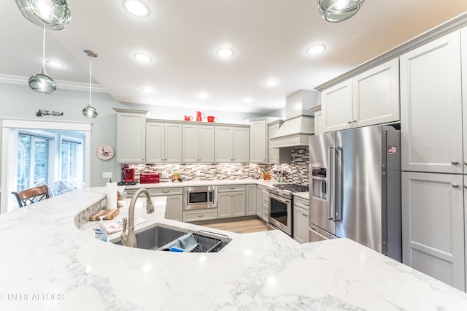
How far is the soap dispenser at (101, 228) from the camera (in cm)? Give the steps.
Endpoints: (102, 215), (102, 240)
Physical span ≈ 16.4 cm
Apparent span = 240 - 215 = 25 px
Focal length ≈ 190 px
Depth = focal length * physical span / apparent span = 190 * 16.4 / 25 = 124.6 cm
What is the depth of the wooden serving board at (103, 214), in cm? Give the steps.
Endpoints: (90, 216), (118, 214)
Physical span ≈ 25.4 cm
Apparent span = sqrt((118 - 90)^2 + (216 - 214)^2) = 28 px
Depth = focal length * physical span / apparent span = 190 * 25.4 / 28 = 172.4 cm
